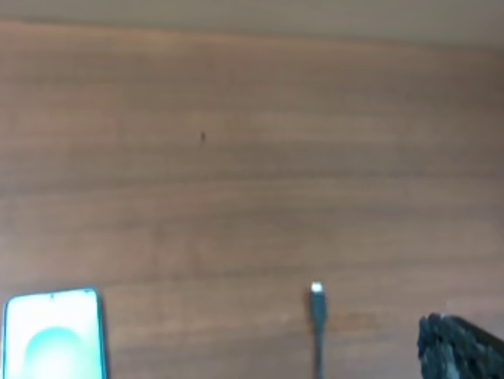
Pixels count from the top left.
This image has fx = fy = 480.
- phone position in the image: column 53, row 372
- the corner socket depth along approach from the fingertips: Can't see any corner socket
